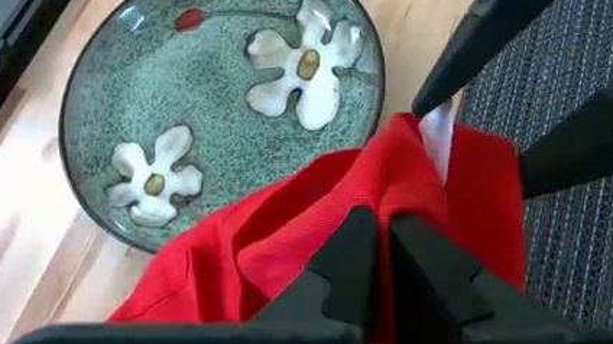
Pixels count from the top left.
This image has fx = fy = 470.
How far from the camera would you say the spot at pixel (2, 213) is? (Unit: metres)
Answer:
~0.330 metres
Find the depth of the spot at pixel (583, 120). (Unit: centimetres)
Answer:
~14.5 centimetres
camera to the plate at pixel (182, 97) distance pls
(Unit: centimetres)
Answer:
~31.5 centimetres
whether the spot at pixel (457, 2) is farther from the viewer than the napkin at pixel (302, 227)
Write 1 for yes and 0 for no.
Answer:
1
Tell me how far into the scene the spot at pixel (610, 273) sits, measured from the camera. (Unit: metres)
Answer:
~0.240 metres
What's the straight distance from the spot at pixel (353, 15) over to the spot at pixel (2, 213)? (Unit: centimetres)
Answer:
~27.1 centimetres
